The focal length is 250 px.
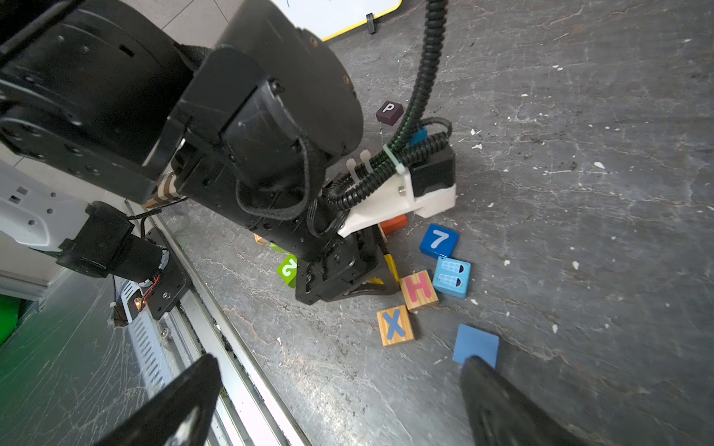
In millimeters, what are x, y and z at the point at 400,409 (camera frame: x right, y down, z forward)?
(49, 152, 218)

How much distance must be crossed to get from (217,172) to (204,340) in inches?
11.11

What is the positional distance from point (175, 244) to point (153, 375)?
0.205 metres

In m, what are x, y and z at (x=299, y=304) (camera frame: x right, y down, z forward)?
(-0.054, 0.093, 0.304)

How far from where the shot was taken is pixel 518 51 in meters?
0.349

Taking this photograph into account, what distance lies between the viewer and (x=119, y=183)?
126mm

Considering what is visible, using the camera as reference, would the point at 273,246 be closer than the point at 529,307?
No

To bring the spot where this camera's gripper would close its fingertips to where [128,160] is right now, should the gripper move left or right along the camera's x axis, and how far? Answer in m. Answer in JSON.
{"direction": "left", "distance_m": 0.104}

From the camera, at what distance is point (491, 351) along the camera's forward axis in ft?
0.658

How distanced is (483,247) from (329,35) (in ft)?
1.779

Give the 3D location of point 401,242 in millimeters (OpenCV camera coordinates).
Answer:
(66, 21, 288)

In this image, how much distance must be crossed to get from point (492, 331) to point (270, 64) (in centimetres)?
24.7

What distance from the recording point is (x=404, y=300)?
0.245 meters

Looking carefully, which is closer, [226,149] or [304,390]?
[226,149]

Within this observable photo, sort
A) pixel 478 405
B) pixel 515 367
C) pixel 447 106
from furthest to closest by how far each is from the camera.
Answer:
1. pixel 447 106
2. pixel 515 367
3. pixel 478 405

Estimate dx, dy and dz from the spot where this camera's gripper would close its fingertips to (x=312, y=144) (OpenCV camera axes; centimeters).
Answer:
(-1.4, -8.1, 0.8)

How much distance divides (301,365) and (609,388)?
25.5cm

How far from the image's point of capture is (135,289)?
424mm

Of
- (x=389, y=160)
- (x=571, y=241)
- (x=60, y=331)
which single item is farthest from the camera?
(x=60, y=331)

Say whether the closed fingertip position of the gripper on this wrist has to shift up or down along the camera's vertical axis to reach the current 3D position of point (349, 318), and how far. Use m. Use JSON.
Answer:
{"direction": "down", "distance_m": 0.046}

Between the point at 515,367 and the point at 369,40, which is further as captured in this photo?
the point at 369,40

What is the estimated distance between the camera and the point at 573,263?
21.8cm

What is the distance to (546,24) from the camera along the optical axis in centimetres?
35.2

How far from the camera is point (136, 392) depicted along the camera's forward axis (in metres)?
0.333

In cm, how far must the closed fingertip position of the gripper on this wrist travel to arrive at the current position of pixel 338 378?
18.0

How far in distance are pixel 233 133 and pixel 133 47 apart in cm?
5.6

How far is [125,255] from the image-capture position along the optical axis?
1.245ft
